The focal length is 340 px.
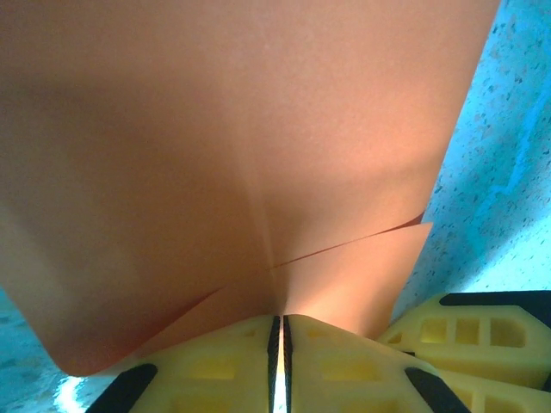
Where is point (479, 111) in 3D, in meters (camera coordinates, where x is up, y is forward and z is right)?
(0.027, 0.095, 0.059)

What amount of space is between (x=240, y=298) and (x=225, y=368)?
1.6 centimetres

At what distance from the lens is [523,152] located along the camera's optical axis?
0.122m

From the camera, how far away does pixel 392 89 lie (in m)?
0.073

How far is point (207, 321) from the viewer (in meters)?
0.078

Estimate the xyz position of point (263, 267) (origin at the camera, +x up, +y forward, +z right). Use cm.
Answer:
(-1.4, 7.9, -0.3)

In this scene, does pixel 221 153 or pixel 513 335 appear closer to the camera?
pixel 221 153

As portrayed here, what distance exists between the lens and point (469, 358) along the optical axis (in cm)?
10.7

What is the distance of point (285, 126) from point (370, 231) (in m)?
0.047

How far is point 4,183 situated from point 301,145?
0.157 feet

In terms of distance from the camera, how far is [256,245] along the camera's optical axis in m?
0.074

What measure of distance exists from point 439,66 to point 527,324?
85 millimetres

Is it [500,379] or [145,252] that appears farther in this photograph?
[500,379]

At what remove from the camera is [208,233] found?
66 millimetres

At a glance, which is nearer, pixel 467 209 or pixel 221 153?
pixel 221 153

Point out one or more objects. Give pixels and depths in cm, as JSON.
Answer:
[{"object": "sheet", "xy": [241, 155], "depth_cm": 6.1}]

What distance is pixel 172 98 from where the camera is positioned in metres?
0.050

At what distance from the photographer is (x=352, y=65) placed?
0.211ft
